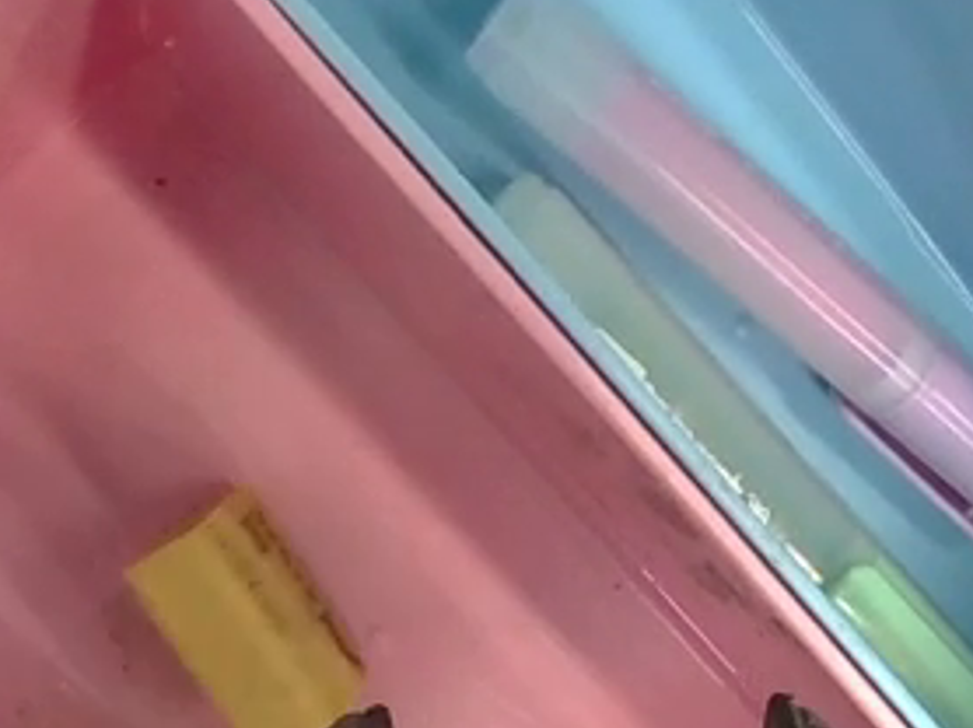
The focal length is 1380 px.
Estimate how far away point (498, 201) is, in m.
0.19
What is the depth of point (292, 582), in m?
0.18
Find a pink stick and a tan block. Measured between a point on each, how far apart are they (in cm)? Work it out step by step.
Pink stick: at (799, 271), depth ≈ 19.0 cm
Tan block: at (250, 624), depth ≈ 17.7 cm
Gap in the image plane ≈ 8.8 cm
Depth gap = 19.0 − 17.7 = 1.3 cm
Total distance = √(gap in the image plane² + depth gap²) = √(8.8² + 1.3²) = 8.9 cm
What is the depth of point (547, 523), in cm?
20.5
